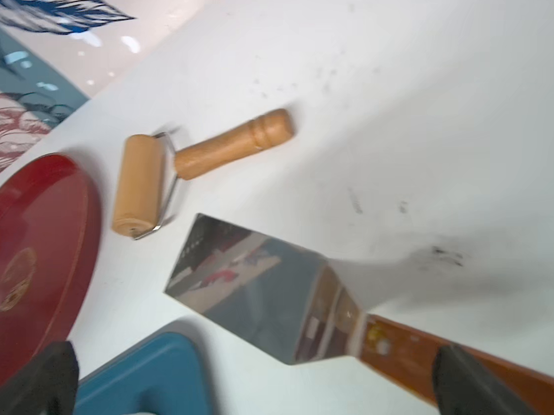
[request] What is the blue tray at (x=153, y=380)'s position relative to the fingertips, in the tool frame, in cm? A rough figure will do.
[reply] 9 cm left, 16 cm down, 10 cm forward
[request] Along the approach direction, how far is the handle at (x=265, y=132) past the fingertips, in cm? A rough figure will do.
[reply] 20 cm
